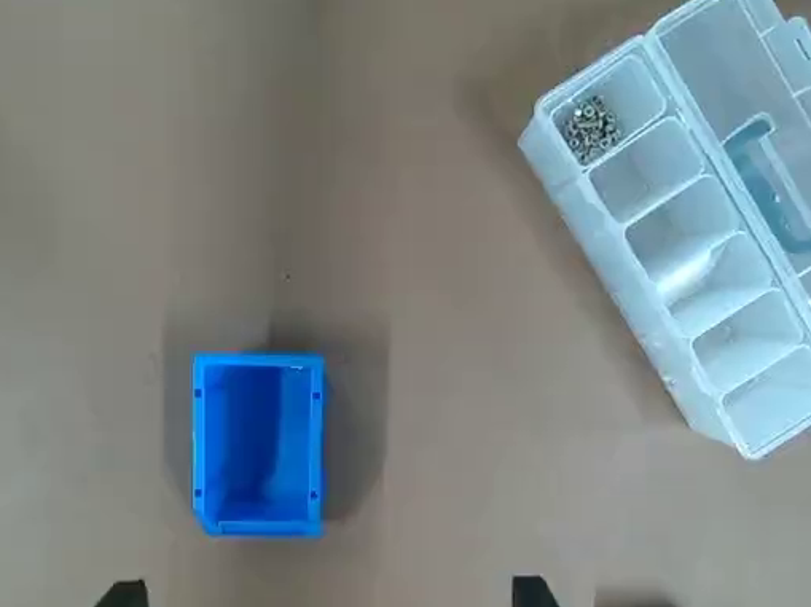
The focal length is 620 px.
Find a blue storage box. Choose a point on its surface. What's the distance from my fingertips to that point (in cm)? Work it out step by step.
Where the fingertips would meet: at (336, 582), depth ≈ 15.6 cm
Blue storage box: at (257, 427), depth ≈ 61.6 cm
Forward = object depth − fingertip depth = 61.6 − 15.6 = 46.0 cm
Right of the fingertips ≈ -10.4 cm
Down from the fingertips ≈ 0.7 cm
Total distance = √(forward² + right² + down²) = √(46.0² + (-10.4)² + 0.7²) = 47.2 cm
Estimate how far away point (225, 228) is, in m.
0.603
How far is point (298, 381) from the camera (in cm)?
61.3
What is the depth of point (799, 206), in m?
0.540
